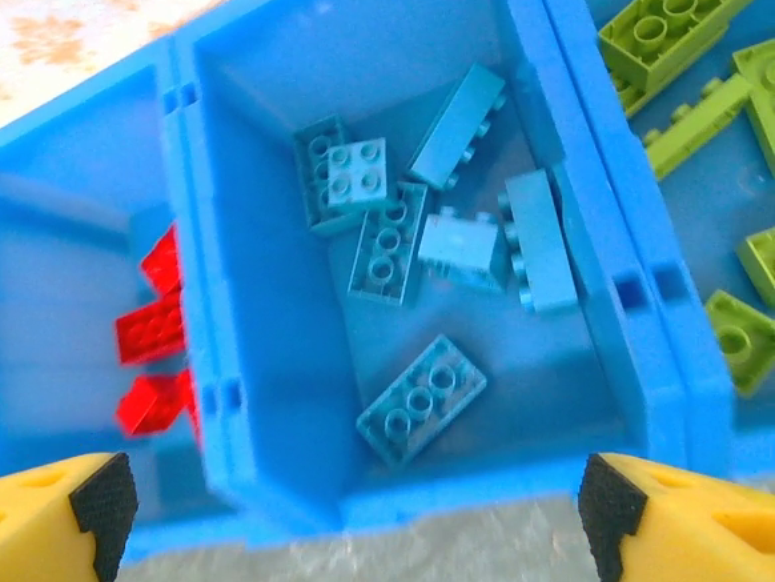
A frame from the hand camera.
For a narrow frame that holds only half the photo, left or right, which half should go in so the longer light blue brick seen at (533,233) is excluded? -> left
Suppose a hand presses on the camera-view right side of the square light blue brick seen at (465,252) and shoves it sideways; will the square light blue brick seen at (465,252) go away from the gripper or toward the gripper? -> toward the gripper
